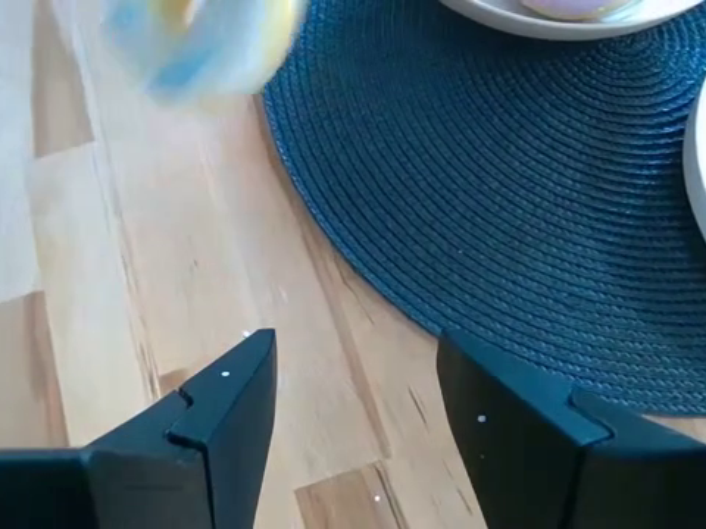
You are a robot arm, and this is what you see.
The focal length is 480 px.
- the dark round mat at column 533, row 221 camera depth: 23.2 cm
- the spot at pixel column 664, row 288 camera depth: 22.4 cm
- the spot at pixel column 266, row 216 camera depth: 23.0 cm
